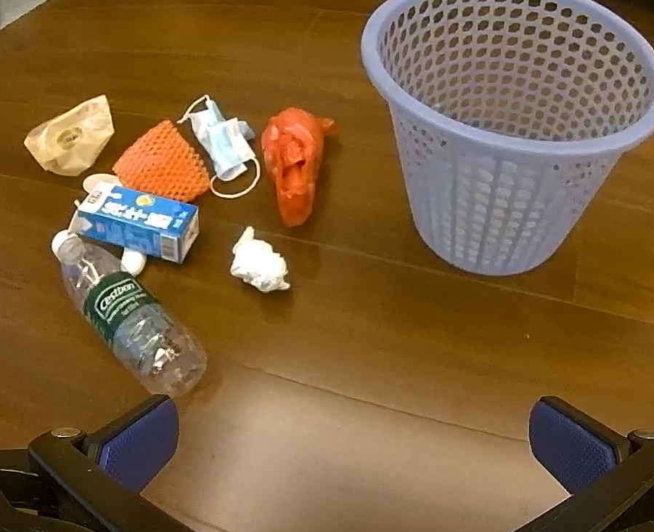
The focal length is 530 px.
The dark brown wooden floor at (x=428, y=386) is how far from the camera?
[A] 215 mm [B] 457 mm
B
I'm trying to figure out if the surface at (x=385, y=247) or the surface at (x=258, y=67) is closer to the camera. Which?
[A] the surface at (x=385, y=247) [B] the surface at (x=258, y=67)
A
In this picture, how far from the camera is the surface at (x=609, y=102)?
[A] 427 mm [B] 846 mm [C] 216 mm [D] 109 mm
A
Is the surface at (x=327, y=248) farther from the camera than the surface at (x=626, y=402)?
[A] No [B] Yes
B
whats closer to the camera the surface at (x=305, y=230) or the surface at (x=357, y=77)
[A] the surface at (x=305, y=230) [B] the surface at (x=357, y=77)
A
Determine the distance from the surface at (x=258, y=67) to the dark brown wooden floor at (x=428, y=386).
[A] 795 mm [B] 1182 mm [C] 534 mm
C
